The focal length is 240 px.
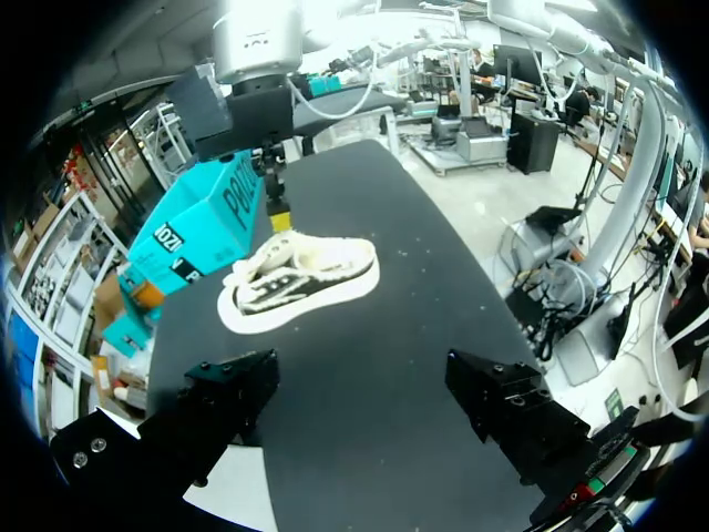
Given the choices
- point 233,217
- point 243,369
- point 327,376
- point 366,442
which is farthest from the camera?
point 233,217

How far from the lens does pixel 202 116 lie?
3.714 ft

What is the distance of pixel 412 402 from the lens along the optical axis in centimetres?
23.3

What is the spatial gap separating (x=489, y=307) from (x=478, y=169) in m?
1.971

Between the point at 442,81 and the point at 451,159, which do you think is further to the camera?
the point at 442,81

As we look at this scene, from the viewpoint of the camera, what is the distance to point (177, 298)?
427 millimetres

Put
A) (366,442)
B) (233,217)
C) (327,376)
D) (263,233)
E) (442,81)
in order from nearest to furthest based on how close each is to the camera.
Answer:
(366,442) → (327,376) → (233,217) → (263,233) → (442,81)

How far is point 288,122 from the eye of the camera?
19.7cm

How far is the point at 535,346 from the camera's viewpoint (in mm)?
746

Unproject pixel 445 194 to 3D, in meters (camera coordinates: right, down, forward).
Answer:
(0.630, -0.582, 1.600)

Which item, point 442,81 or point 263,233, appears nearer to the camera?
point 263,233

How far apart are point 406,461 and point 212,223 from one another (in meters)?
0.475

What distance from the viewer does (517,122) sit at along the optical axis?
54.69 inches

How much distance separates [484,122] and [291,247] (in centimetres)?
205.7

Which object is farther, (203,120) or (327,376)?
(203,120)

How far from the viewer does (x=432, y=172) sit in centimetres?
182.0

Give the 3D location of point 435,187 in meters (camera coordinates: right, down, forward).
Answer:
(0.578, -0.657, 1.671)

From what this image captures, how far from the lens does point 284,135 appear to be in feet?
0.672

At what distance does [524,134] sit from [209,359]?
2.399 meters

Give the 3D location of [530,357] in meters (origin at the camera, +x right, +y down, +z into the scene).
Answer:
(0.214, 0.107, 0.226)

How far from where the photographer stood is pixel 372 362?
0.895 feet

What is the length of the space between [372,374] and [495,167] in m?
2.197

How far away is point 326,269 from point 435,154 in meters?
1.978
